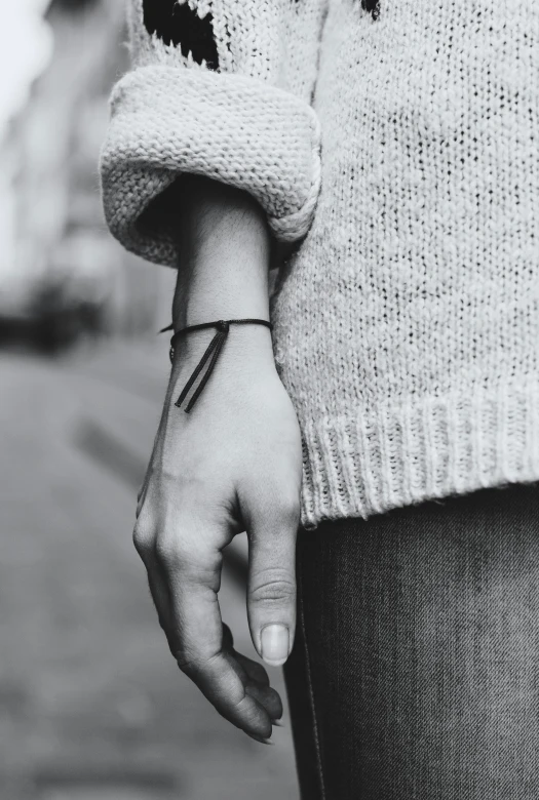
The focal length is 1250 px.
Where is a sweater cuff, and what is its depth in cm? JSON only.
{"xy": [204, 146], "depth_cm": 49.5}
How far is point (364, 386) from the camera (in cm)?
48.9
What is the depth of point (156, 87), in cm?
51.3
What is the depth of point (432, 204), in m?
0.475
